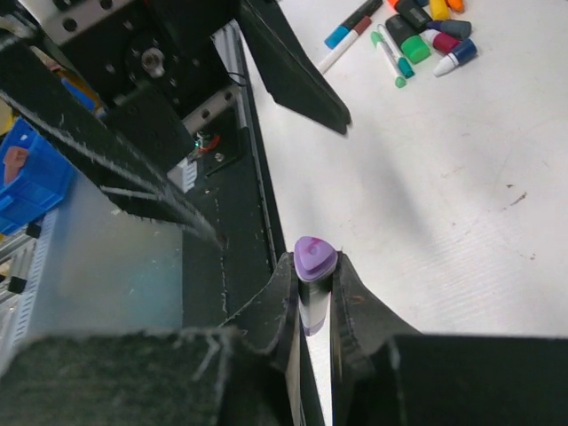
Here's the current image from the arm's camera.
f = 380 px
Q: Distance of the point at x=276, y=67 from camera < 90mm? (yes/no)
A: No.
Q: Distance of the point at x=494, y=122 from camera < 870mm? (yes/no)
A: Yes.
Q: Distance of the point at x=403, y=252 from camera < 300mm? (yes/no)
A: No.
Q: Distance of the point at x=376, y=330 from camera < 50mm? (yes/no)
A: No.
Q: Distance of the point at x=445, y=220 from camera < 600mm? (yes/no)
A: Yes.
Q: Distance of the point at x=141, y=275 from camera < 200mm? (yes/no)
A: No.
Q: Could you check if the point at x=438, y=59 is closer to the camera than 200mm? (yes/no)
A: No.
Q: how far away is the point at x=438, y=59 from the point at x=141, y=275
A: 488mm.
